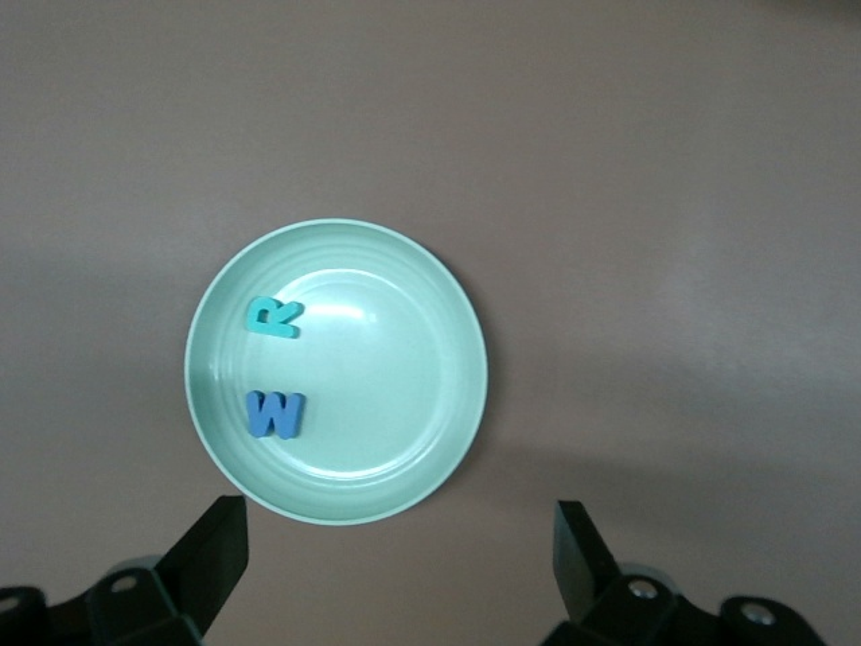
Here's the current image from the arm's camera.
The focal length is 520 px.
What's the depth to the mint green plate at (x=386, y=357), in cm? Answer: ~35.7 centimetres
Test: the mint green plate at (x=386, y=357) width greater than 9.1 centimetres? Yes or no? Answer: yes
